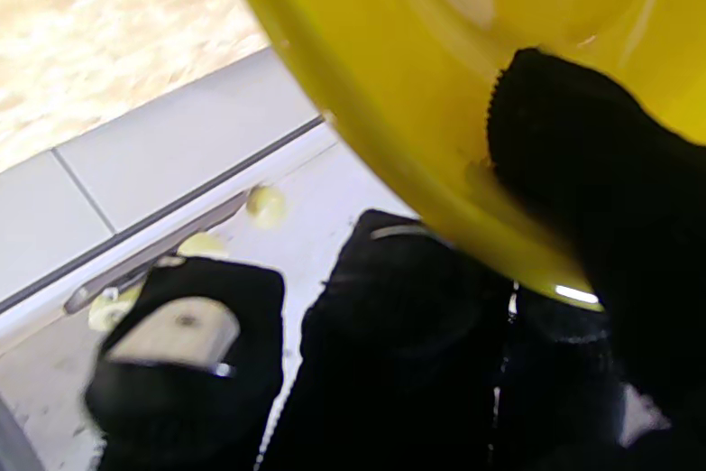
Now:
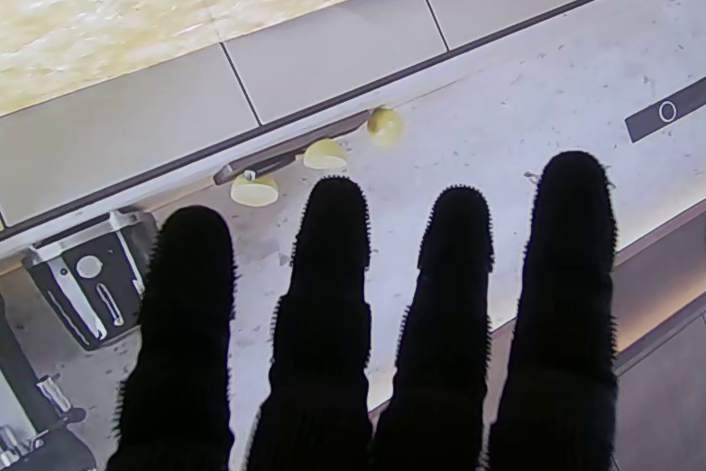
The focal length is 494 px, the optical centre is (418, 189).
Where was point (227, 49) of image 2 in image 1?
[61, 153]
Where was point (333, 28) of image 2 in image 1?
[187, 111]
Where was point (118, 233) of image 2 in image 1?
out of view
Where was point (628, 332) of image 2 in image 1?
hidden
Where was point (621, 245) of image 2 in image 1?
hidden
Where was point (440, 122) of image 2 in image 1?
[329, 188]
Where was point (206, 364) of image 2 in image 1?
on the gripper
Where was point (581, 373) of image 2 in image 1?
on the gripper
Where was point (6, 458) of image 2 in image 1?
out of view
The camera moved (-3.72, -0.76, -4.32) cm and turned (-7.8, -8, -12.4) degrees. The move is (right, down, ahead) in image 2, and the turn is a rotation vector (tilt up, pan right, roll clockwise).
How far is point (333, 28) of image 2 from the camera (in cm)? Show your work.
Match in image 1: (187, 111)
Lens distortion: small
Corrected for the turn = (187, 111) rotated by (7.8, 8, 12.4) degrees = (288, 6)
Parallax in x = 288 − 333 = -45 px
Pixels from centre = 288 − 418 = -130 px
Depth = (focal length × move right − pixels from centre × move ahead) / parallax = (494 × (-3.72) − (-130) × (-4.32)) / (-45) = (-1837.68 − 561.6) / (-45) = -2399.28 / (-45) = 53.3 cm
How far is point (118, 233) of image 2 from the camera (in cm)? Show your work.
Match in image 1: out of view, so can't triangulate
Estimated depth ≈ 44.4 cm
